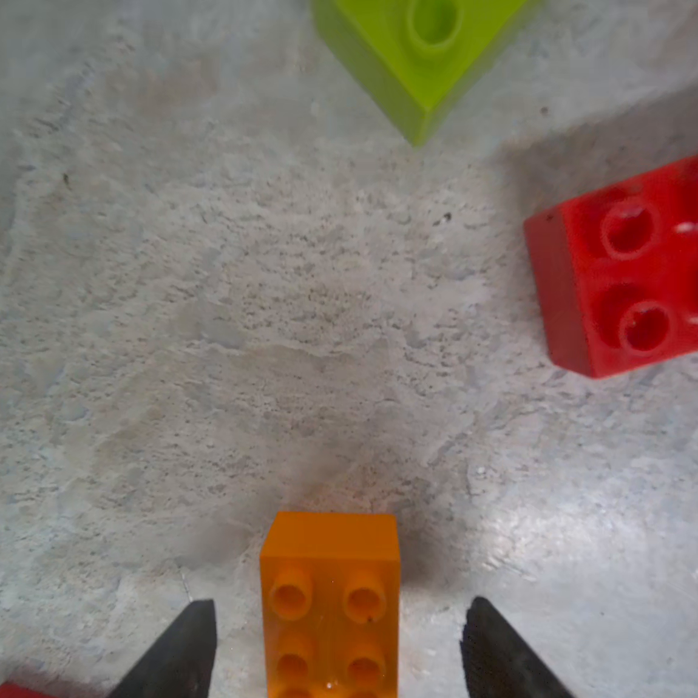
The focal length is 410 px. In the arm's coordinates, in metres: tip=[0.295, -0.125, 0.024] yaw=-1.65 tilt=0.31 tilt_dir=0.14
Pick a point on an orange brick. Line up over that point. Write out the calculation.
Orange brick: pixel (329, 557)
Going straight down, the gripper lands at: (340, 611)
Gap right in the picture: about -0.002 m
Gap up in the picture: about 0.016 m
Picture right, in the arm's axes = (cos(yaw), sin(yaw)) = (cos(-1.65), sin(-1.65)) = (-0.079, -0.997)
Picture up, in the arm's axes = (-sin(yaw), cos(yaw)) = (0.997, -0.079)
Move = gap right * picture right + gap up * picture up = -0.002 * (-0.079, -0.997) + 0.016 * (0.997, -0.079) = (0.016, 0.001) m
Goal = tip + move = (0.295, -0.125) + (0.016, 0.001) = (0.311, -0.124) m
Length of the move = sqrt(0.016^2 + 0.001^2) = 0.016 m
Already lined up (within 0.02 m)? 0.016 < 0.02, so yes
